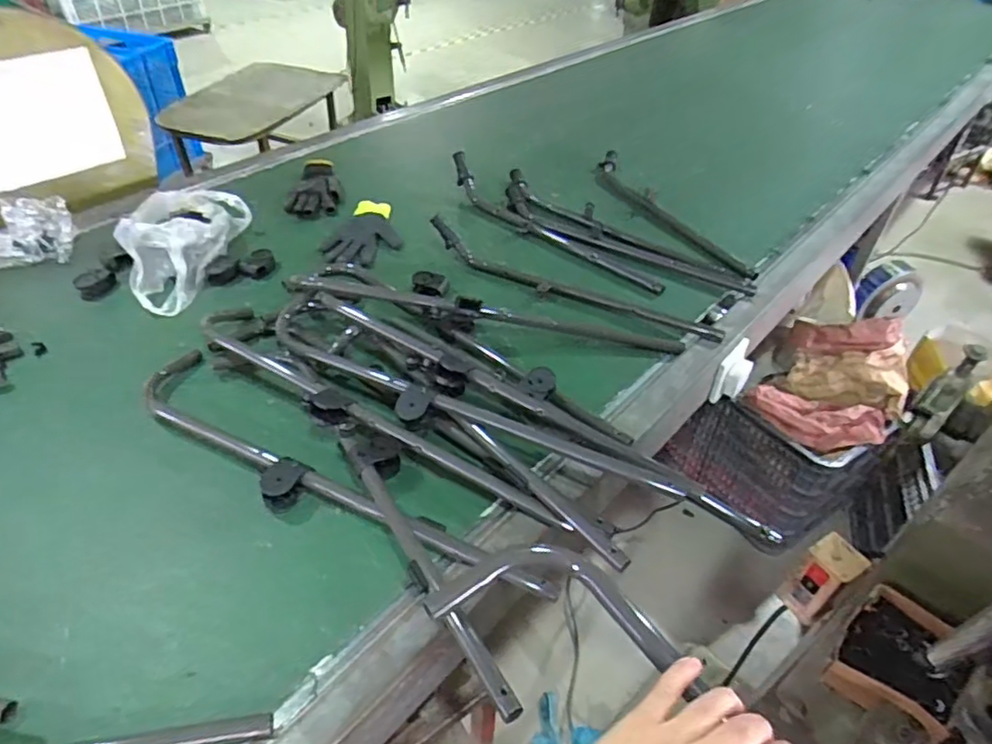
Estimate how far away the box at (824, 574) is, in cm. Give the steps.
Edge pixels: (788, 610), (854, 547)
Actual size ~ 10.5 cm
Size in pixels = sqrt((854 - 788)**2 + (610 - 547)**2) = 91 px
Focal length ~ 610 px
Depth = focal length * actual size / size in pixels = 610 * 10.5 / 91 = 70.4 cm
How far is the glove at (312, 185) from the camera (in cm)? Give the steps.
Edge pixels: (287, 196), (344, 196)
Actual size ~ 12.1 cm
Size in pixels = 344 - 287 = 57 px
Depth = focal length * actual size / size in pixels = 610 * 12.1 / 57 = 129.5 cm
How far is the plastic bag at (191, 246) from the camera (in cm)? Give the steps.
Edge pixels: (233, 193), (145, 310)
Actual size ~ 25.5 cm
Size in pixels = sqrt((233 - 145)**2 + (310 - 193)**2) = 146 px
Depth = focal length * actual size / size in pixels = 610 * 25.5 / 146 = 106.5 cm
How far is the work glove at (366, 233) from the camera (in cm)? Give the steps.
Edge pixels: (321, 245), (403, 245)
Actual size ~ 15.7 cm
Size in pixels = 403 - 321 = 82 px
Depth = focal length * actual size / size in pixels = 610 * 15.7 / 82 = 116.8 cm
